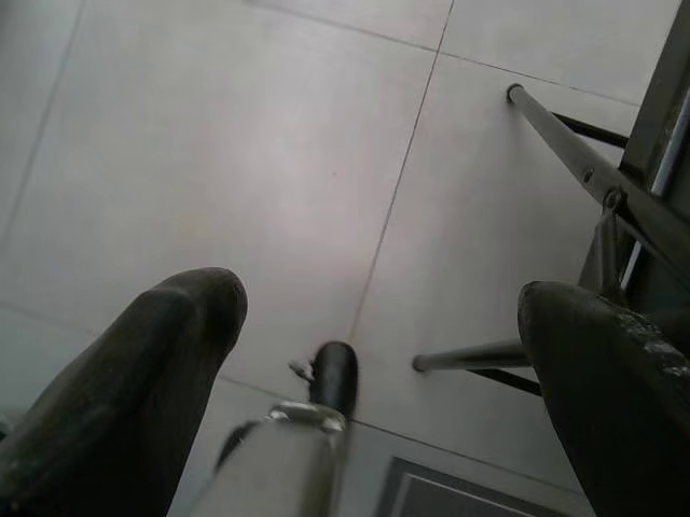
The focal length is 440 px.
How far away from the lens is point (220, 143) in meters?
0.662

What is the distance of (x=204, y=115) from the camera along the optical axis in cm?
66.4

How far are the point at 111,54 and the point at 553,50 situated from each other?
0.674 metres

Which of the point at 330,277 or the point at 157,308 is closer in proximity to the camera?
the point at 157,308

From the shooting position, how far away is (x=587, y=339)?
75mm

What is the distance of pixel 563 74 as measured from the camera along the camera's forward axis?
65.0 centimetres

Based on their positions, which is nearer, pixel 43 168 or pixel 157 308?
pixel 157 308

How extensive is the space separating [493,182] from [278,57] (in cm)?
37.4

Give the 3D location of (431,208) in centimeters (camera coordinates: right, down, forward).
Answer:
(12.9, -6.7, 65.2)

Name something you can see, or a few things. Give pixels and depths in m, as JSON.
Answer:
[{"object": "folding chair", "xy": [604, 183], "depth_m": 0.311}]

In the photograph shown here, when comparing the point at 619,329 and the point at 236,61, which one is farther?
the point at 236,61

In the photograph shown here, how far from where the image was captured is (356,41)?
0.657 meters

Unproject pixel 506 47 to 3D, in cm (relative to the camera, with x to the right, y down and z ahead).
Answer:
(24.0, -30.7, 65.0)

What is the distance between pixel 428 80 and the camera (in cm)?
65.3

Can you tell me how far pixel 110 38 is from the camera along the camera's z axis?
2.222ft

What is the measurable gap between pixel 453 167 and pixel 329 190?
0.615ft

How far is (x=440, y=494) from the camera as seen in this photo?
65.0cm

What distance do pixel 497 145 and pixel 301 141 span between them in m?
0.292
